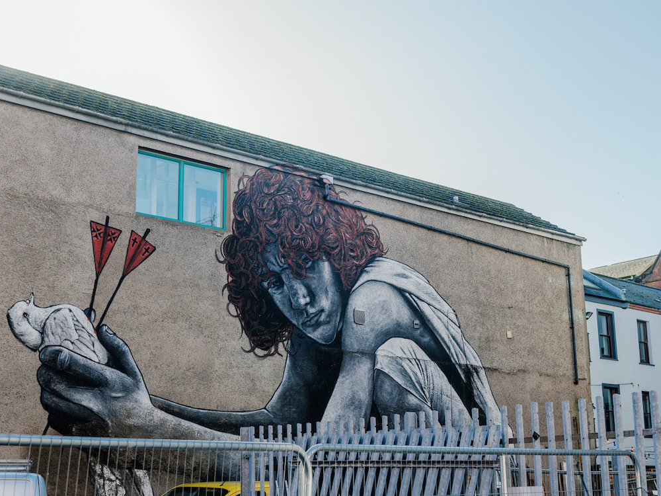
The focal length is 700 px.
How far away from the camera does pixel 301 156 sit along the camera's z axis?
16895 mm

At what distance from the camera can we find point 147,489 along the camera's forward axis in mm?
11602

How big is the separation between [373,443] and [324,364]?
682cm

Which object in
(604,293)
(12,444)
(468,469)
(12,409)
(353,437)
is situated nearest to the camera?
(12,444)

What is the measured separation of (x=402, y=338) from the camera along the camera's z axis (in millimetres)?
15850

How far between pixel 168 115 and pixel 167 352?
5.75 meters

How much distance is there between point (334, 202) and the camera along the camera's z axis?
15.7 m

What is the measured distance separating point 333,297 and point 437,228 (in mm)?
3684

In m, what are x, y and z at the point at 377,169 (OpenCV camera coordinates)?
(1.32, -2.22, 19.71)

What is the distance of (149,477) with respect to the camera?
1181 cm

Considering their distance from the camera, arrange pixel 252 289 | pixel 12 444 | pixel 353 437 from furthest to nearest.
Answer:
pixel 252 289 > pixel 353 437 > pixel 12 444

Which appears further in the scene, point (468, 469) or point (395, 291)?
point (395, 291)

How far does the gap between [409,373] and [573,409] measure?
5456 millimetres

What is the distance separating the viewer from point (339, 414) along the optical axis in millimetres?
14546

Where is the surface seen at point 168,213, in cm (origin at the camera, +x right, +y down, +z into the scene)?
(-310, -67, 1346)

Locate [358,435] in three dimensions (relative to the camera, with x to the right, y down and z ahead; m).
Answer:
(0.33, 2.19, 8.12)

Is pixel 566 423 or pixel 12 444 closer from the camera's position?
pixel 12 444

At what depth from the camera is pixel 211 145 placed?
1409 cm

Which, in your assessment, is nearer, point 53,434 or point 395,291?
point 53,434

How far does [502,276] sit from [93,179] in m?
10.6

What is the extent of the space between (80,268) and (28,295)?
958 mm

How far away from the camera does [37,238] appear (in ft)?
38.9

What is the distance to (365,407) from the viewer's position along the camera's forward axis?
14870 mm
